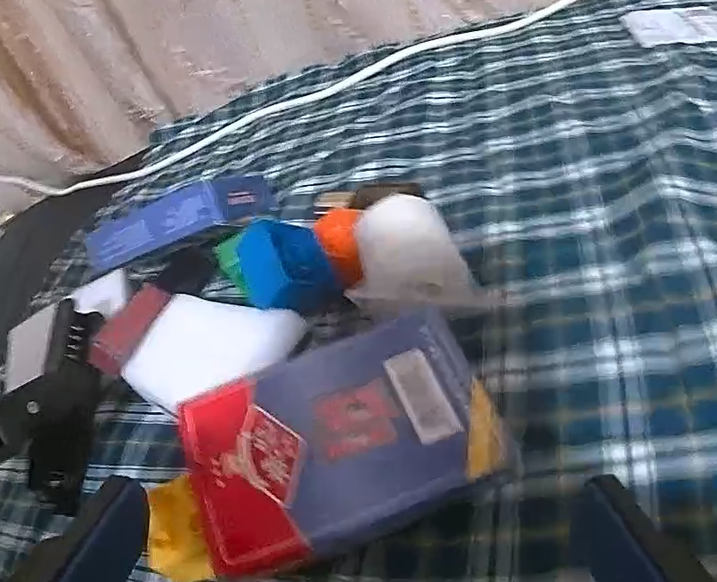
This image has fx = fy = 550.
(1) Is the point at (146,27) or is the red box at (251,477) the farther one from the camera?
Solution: The point at (146,27).
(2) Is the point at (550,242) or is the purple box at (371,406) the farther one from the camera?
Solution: The point at (550,242).
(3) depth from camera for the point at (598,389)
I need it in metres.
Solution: Approx. 0.158 metres.
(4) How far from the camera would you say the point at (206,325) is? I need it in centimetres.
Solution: Approx. 22.0 centimetres.
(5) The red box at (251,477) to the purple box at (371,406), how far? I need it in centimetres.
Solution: Approx. 4.0 centimetres.
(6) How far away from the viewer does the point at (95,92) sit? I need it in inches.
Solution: Approx. 21.1 inches.
